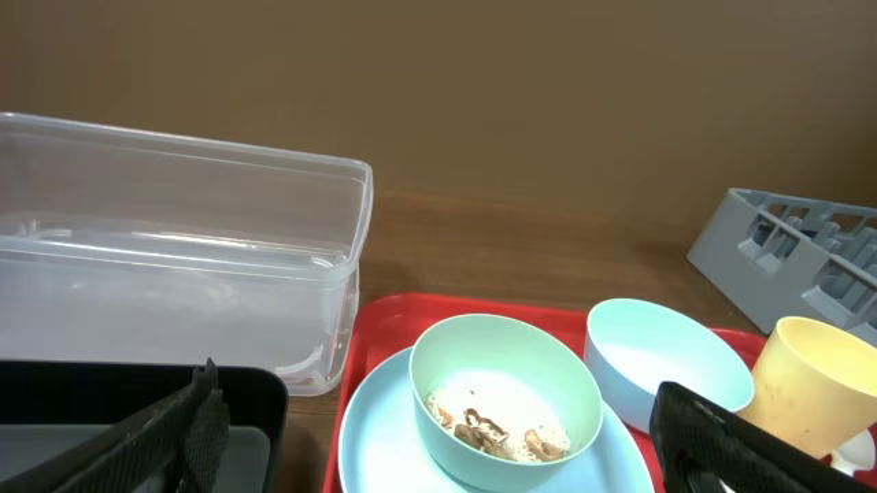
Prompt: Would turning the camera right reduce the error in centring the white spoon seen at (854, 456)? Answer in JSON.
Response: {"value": "yes"}

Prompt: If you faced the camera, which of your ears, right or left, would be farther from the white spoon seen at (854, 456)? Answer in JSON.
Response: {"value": "right"}

